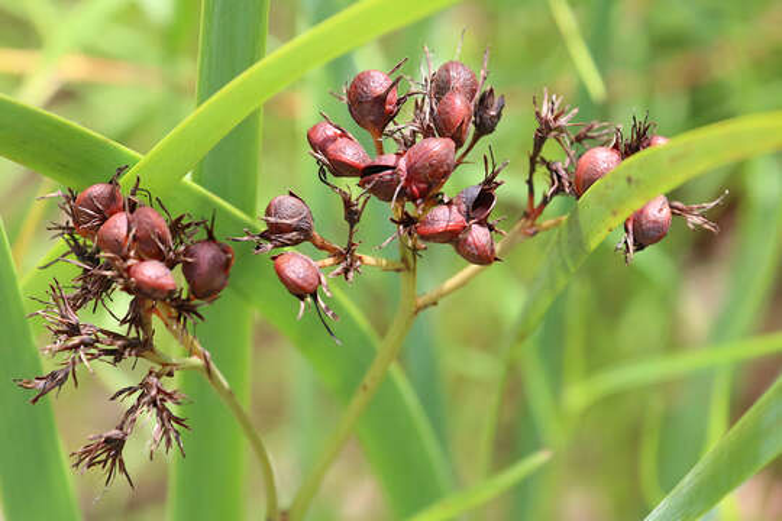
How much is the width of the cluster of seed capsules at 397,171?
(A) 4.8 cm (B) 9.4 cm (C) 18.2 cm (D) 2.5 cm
(D) 2.5 cm
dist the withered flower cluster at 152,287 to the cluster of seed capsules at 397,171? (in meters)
0.024 m
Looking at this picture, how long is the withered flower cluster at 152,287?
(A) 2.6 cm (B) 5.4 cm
(A) 2.6 cm
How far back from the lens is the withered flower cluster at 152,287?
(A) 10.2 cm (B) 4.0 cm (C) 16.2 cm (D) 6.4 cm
(A) 10.2 cm
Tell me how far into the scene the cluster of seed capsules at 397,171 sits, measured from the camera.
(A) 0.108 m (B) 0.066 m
(A) 0.108 m
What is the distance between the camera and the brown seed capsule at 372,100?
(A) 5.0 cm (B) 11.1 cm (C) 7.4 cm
(B) 11.1 cm
